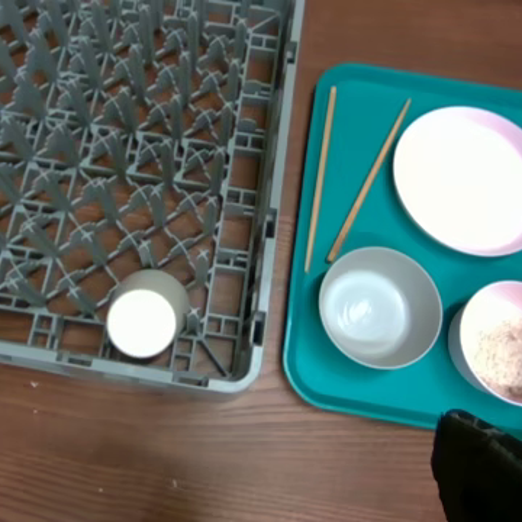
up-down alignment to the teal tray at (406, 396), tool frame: Down 25.9cm
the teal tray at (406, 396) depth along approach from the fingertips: 29.7cm
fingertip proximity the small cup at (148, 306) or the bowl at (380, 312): The small cup
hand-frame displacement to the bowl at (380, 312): Right 17.8cm, down 19.2cm, forward 35.0cm
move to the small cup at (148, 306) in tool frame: Left 4.9cm, down 12.7cm, forward 25.4cm
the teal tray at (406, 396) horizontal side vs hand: Right
